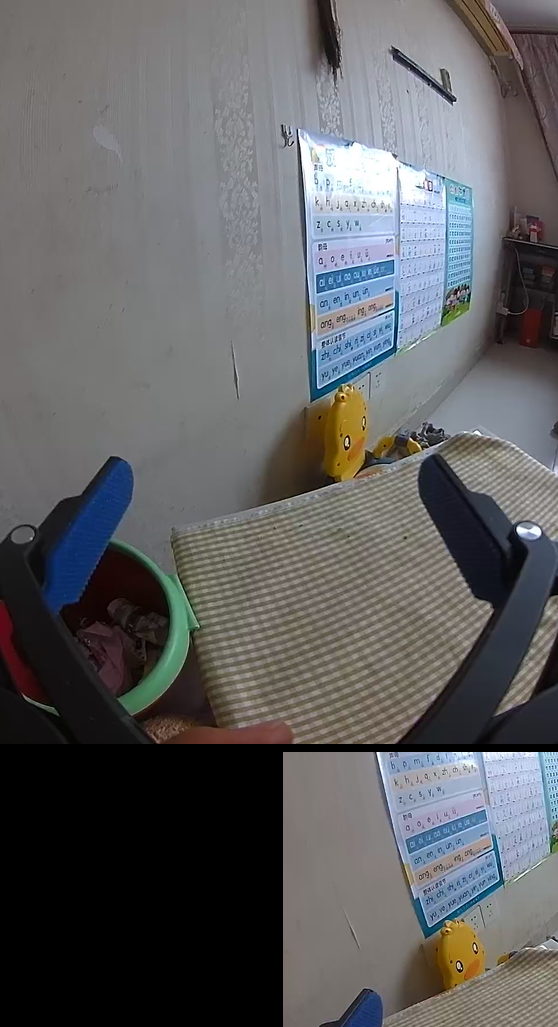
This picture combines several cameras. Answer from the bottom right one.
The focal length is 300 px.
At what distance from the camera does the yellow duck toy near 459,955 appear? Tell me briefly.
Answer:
Roughly 83.8 centimeters from the viewpoint.
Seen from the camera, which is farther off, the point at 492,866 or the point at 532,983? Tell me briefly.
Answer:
The farther one is the point at 492,866.
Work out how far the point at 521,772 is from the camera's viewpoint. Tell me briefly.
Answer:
Roughly 106.3 centimeters.
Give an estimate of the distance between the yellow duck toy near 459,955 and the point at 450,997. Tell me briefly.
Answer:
Roughly 32.7 centimeters.
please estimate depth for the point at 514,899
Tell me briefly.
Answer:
112.6 centimeters or so.
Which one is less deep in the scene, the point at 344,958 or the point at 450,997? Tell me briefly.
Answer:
The point at 450,997, by the look of it.
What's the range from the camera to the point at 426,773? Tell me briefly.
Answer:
The point at 426,773 sits about 79.4 centimeters away.
